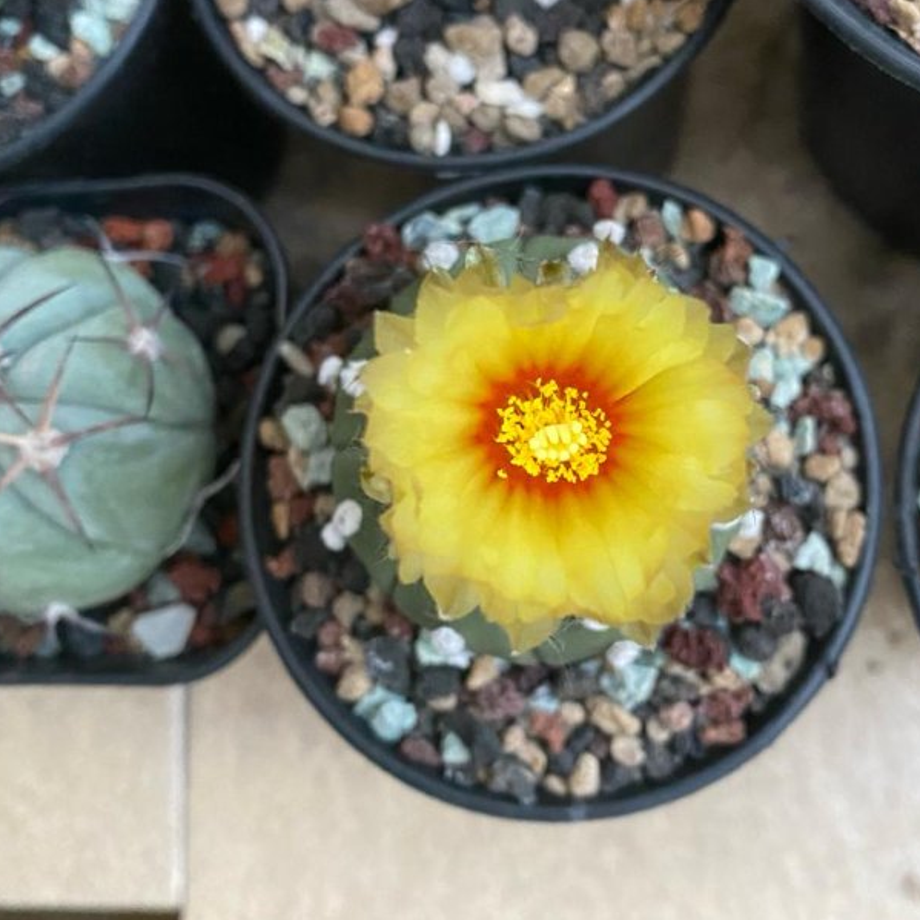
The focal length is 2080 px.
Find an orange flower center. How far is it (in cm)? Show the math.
Location: (553, 433)
Edges: (498, 416), (608, 449)
Size in the image = sqrt((608 - 498)^2 + (449 - 416)^2) = 115 px
Real size: about 1.4 cm
Distance = focal length * real size / size in the image = 2080 * 1.4 / 115 = 25.3 cm
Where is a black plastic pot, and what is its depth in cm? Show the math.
Location: (641, 793)
Edges: (341, 733), (811, 286)
Size in the image = sqrt((811 - 341)^2 + (733 - 286)^2) = 649 px
Real size: about 10.4 cm
Distance = focal length * real size / size in the image = 2080 * 10.4 / 649 = 33.3 cm
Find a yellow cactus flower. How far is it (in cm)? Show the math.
Location: (556, 444)
Edges: (366, 429), (747, 460)
Size in the image = sqrt((747 - 366)^2 + (460 - 429)^2) = 382 px
Real size: about 4.7 cm
Distance = focal length * real size / size in the image = 2080 * 4.7 / 382 = 25.6 cm
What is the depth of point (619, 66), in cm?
35.0
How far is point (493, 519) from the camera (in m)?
0.255
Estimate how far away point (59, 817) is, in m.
0.375
